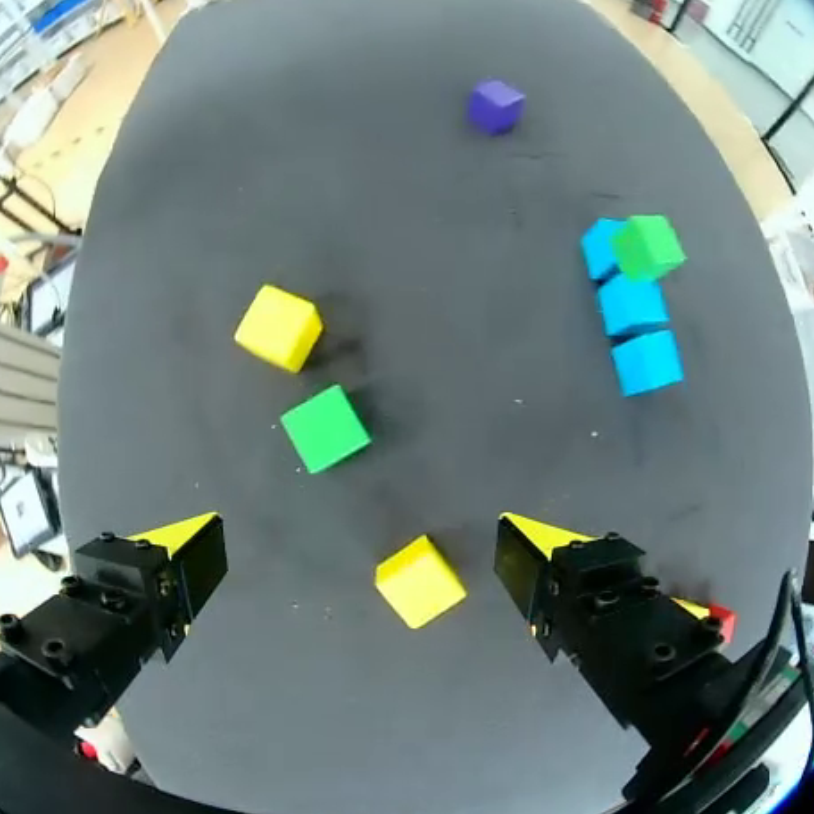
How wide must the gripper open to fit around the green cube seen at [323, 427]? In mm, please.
30 mm.
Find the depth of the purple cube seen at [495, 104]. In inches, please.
8.0 in.
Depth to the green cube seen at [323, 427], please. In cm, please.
16.3 cm.
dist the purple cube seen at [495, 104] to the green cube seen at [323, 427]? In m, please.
0.247 m.
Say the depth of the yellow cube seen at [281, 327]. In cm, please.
17.1 cm.
